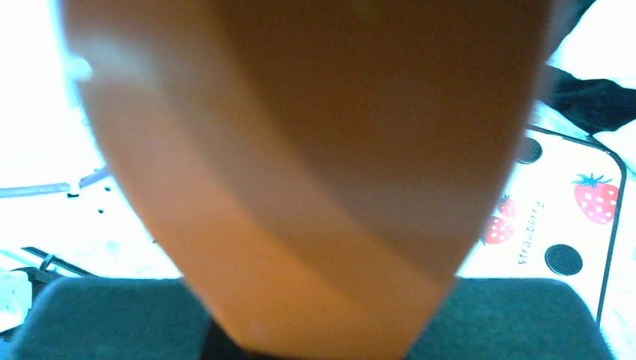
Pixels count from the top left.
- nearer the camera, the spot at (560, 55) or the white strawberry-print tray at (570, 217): spot at (560, 55)
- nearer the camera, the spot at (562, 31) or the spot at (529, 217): spot at (562, 31)
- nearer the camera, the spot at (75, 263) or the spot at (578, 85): spot at (578, 85)
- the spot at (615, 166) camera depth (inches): 20.4
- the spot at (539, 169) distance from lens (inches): 21.0
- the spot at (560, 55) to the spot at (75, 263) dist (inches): 32.3
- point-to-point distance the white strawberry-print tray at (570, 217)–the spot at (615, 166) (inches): 4.8
